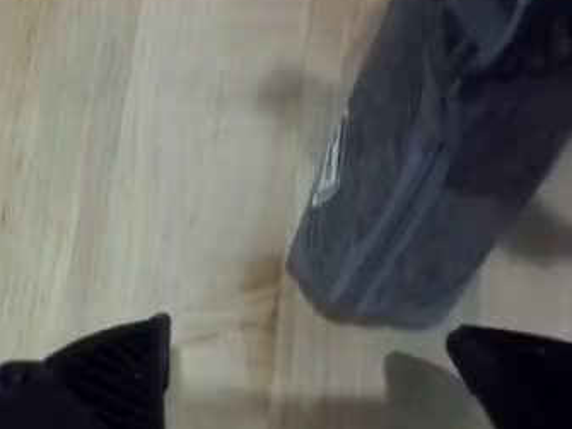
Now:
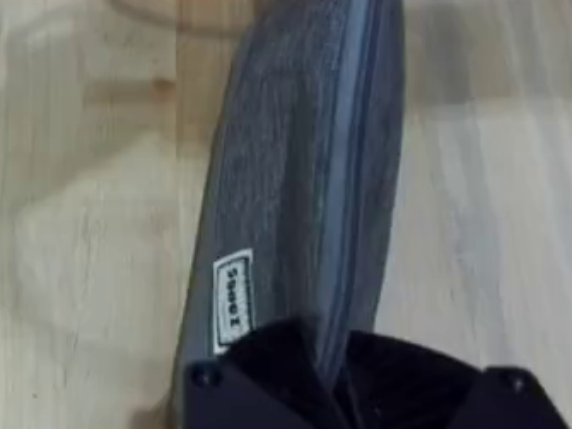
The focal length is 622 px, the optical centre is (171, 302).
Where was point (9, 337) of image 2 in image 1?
[147, 189]
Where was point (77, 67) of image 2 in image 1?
out of view
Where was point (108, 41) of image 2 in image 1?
out of view
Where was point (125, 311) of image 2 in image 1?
[246, 172]
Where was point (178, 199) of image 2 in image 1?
[304, 74]
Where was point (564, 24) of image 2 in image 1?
out of view
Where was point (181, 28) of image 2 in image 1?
out of view
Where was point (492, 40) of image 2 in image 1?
out of view
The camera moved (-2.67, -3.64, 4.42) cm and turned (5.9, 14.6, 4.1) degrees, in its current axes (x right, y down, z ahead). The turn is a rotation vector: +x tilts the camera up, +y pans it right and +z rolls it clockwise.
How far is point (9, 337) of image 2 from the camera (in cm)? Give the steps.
Match in image 1: (147, 189)
Lens distortion: small
Without the rotation = (147, 189) rotated by (-5.9, -14.6, -4.1) degrees = (-22, 259)
Parallax in y = 259 - 337 = -78 px
Pixels from centre = 259 - 302 = -43 px
Depth = (focal length * move down - pixels from centre * move ahead) / parallax = (622 * (-3.64) - (-43) * 4.42) / (-78) = (-2264.08 - (-190.06)) / (-78) = -2074.02 / (-78) = 26.6 cm
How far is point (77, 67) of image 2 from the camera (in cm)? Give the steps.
Match in image 1: out of view, so can't triangulate
Estimated depth ~ 31.2 cm
